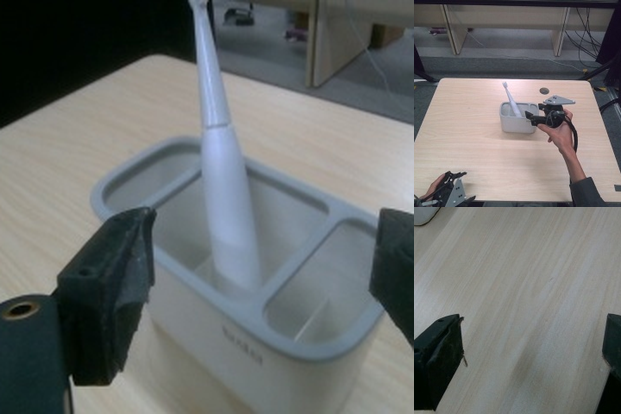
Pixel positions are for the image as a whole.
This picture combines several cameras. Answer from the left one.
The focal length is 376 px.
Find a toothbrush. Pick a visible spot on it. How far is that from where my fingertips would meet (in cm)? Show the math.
Where the fingertips would meet: pixel (258, 228), depth ≈ 11.2 cm
Toothbrush: pixel (226, 197), depth ≈ 18.6 cm
Forward = object depth - fingertip depth = 18.6 - 11.2 = 7.4 cm
Right of the fingertips ≈ -1.0 cm
Down from the fingertips ≈ -1.1 cm
Straight-line distance = √(forward² + right² + down²) = √(7.4² + (-1.0)² + (-1.1)²) = 7.5 cm
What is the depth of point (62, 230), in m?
0.331
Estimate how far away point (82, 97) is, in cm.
50.6
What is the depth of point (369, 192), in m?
0.336
